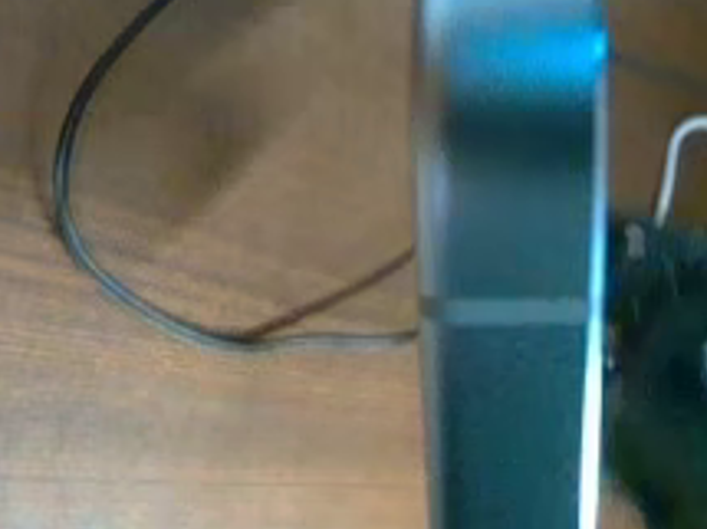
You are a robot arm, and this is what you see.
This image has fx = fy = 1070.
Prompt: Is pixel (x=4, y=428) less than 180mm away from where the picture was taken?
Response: no

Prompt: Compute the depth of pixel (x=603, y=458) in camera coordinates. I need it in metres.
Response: 0.37m

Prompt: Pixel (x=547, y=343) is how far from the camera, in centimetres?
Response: 6cm

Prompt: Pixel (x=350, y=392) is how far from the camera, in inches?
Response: 21in

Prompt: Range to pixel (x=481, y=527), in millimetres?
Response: 61mm

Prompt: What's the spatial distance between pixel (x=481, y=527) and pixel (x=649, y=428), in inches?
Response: 12in

